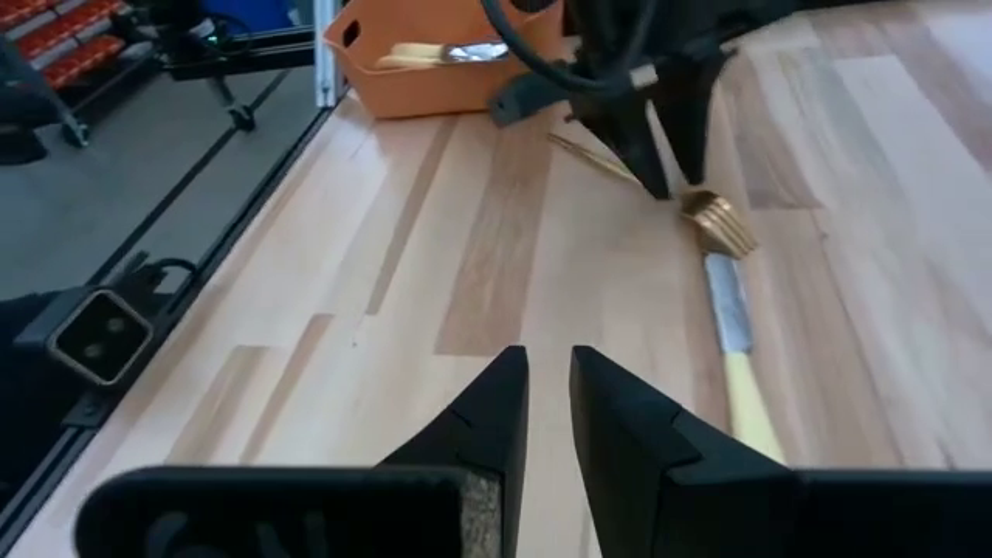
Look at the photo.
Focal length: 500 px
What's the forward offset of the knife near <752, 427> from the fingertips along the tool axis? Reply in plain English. The forward offset of the knife near <752, 427> from the gripper's fingertips along the gripper's axis is 0.086 m.
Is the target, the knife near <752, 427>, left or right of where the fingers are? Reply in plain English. In this image, the knife near <752, 427> sits on the gripper's right.
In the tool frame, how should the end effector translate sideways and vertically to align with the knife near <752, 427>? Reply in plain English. To center the knife near <752, 427> on the tool axis, the gripper moves 0.099 m right and 0.081 m down.
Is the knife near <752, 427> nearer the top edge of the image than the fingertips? No.
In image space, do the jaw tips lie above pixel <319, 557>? Yes.
